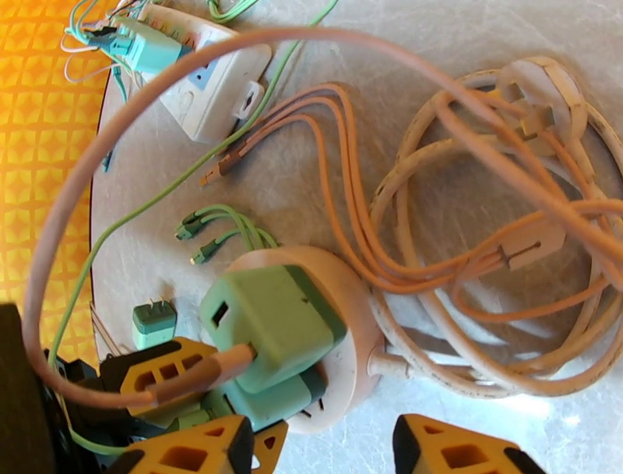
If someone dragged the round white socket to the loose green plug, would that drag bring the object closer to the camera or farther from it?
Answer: farther
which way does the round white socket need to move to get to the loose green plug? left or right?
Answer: left
